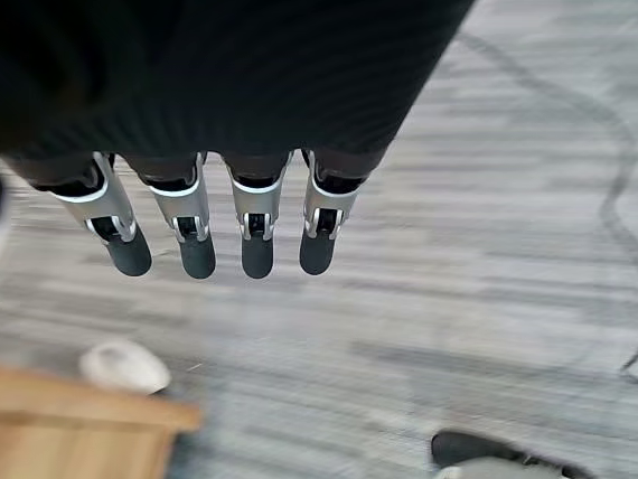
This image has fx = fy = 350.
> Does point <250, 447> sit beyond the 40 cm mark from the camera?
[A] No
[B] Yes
B
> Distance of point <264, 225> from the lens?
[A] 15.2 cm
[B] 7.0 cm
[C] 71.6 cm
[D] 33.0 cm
A
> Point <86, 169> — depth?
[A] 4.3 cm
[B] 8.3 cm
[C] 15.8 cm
B
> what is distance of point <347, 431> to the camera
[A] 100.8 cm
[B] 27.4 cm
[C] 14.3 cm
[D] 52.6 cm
D
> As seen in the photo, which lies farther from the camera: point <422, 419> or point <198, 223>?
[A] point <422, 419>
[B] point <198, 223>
A
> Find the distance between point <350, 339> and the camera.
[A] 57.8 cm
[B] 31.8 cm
A
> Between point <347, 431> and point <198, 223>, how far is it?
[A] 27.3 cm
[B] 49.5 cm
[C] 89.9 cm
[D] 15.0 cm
B
